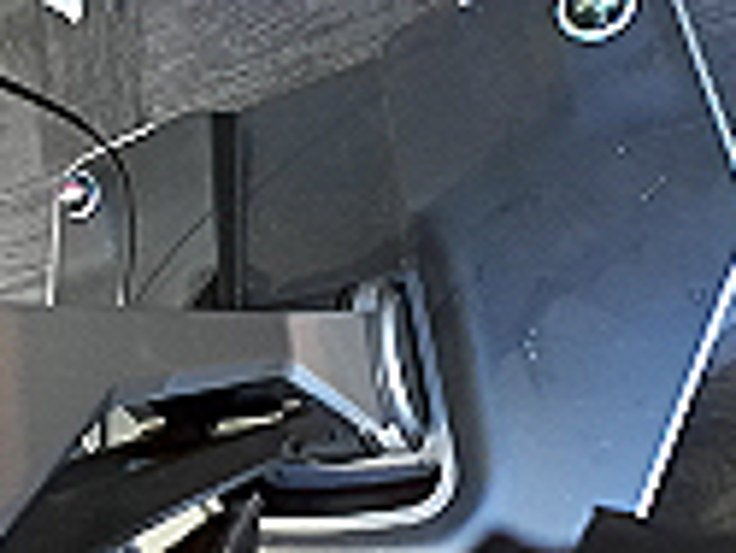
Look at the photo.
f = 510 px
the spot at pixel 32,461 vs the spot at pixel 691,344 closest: spot at pixel 32,461
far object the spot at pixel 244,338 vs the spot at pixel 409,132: spot at pixel 409,132
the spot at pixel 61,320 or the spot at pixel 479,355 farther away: spot at pixel 479,355
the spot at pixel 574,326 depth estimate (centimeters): 37.4
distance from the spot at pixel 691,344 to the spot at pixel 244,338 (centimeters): 29.6
